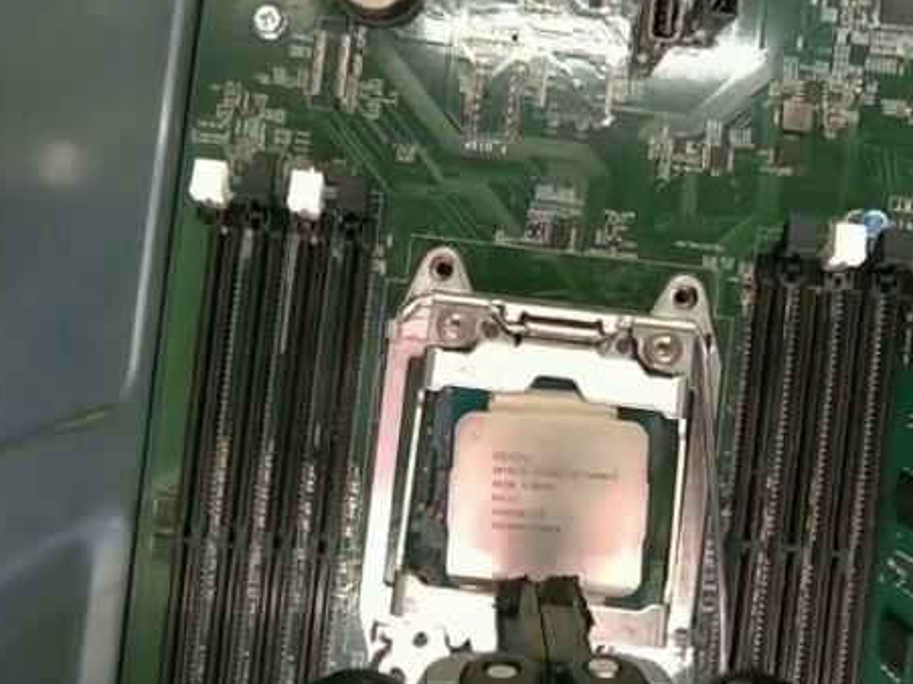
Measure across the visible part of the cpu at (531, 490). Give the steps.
Actual span ≈ 4.3 cm
Endpoints: (451, 481), (648, 503)
Span in pixels = √((648 - 451)² + (503 - 481)²) = 198 px
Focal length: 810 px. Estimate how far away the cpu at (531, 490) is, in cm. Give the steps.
Distance from the camera = focal length · actual span / span in pixels = 810 · 4.3 / 198 = 17.6 cm
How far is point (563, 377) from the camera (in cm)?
17.7
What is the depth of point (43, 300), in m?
0.14
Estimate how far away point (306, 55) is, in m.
0.19
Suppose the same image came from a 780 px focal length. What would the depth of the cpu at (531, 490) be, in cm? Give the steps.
Distance from the camera = focal length · actual span / span in pixels = 780 · 4.3 / 198 = 16.9 cm
